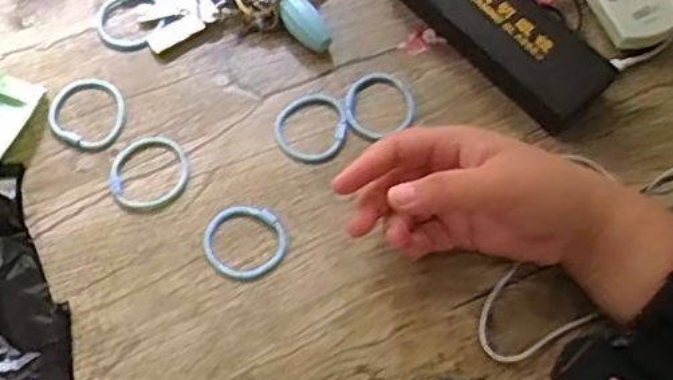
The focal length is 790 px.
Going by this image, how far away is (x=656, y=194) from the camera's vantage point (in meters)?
0.501

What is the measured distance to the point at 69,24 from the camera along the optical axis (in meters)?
0.545

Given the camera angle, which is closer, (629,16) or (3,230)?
(3,230)

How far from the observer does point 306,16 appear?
1.732 ft

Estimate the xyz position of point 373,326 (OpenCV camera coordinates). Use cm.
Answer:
(2.1, 7.9, 46.4)

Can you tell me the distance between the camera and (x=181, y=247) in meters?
0.484

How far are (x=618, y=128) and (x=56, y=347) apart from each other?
1.234 feet

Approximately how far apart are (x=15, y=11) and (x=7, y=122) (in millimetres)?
105

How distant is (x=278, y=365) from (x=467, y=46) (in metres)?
0.242

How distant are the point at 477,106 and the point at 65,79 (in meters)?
0.279

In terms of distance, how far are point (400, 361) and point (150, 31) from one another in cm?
28.0

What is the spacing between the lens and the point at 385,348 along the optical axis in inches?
18.08

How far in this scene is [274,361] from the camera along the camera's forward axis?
1.497 ft

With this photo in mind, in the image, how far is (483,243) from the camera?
1.540 feet

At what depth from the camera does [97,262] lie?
480 mm

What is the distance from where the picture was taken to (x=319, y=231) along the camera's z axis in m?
0.489

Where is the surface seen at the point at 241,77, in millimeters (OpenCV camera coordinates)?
(-65, -77, 534)

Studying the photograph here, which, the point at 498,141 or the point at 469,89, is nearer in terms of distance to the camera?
the point at 498,141

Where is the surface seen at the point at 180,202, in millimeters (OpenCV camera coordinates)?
(-98, 7, 495)

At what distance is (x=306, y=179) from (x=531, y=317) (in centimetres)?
16.1

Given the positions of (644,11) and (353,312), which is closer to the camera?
(353,312)
